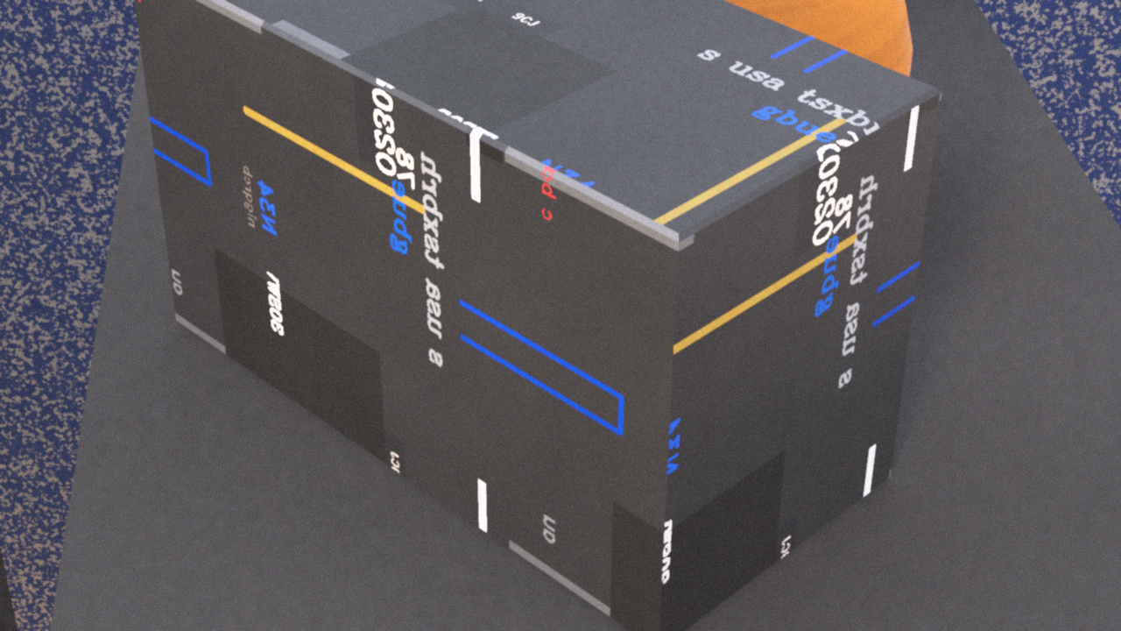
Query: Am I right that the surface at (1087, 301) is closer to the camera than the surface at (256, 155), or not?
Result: No
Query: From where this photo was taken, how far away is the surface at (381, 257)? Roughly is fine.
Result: 0.33 m
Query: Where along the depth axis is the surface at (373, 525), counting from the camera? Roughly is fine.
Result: 0.34 m
